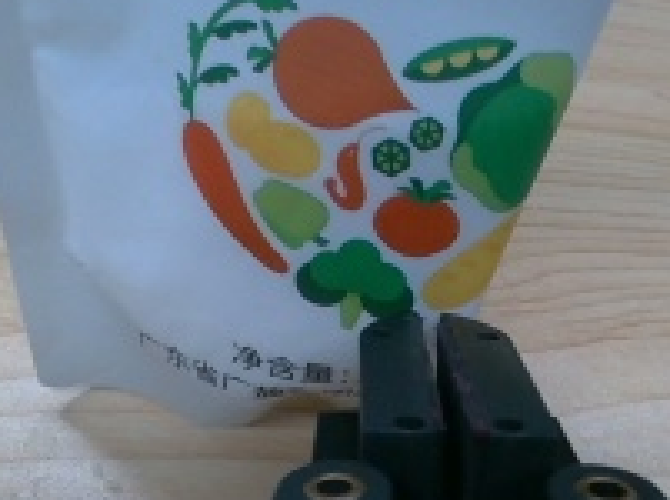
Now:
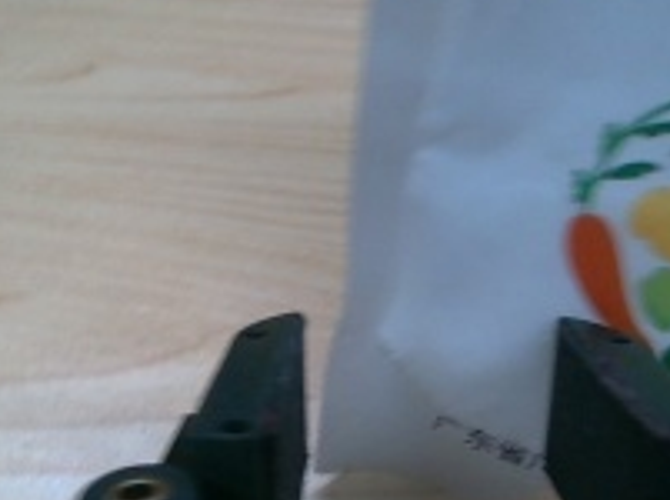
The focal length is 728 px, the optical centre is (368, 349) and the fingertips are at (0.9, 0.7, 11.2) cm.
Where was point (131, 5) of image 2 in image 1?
out of view
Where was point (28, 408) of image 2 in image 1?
out of view
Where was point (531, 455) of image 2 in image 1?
[221, 374]
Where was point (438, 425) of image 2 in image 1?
[142, 341]
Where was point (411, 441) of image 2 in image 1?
[125, 358]
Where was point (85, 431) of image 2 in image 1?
out of view
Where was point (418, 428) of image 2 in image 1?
[127, 344]
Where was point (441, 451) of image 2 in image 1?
[152, 369]
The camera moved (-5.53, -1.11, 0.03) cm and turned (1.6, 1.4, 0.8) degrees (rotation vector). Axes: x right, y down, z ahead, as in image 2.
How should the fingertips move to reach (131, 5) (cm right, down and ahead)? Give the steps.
In image 1: out of view, so can't triangulate
Depth by eye ≈ 25.1 cm
Right of the camera = (x − centre x) × depth / focal length = (131 − 368) × 25.1 / 728 = -8.2 cm
Down from the camera = (y − centre y) × depth / focal length = (5 − 349) × 25.1 / 728 = -11.9 cm
Offset = (right, down, depth) − fingertips = (-8.2, -11.9, 25.1) − (0.9, 0.7, 11.2) = (-9.1, -12.6, 13.9) cm
Between the fingers? no
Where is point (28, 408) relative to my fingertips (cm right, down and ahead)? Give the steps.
In image 1: out of view, so can't triangulate
Depth by eye ≈ 14.7 cm
Right of the camera = (x − centre x) × depth / focal length = (28 − 368) × 14.7 / 728 = -6.9 cm
Down from the camera = (y − centre y) × depth / focal length = (408 − 349) × 14.7 / 728 = 1.2 cm
Offset = (right, down, depth) − fingertips = (-6.9, 1.2, 14.7) − (0.9, 0.7, 11.2) = (-7.8, 0.5, 3.5) cm
Between the fingers? no
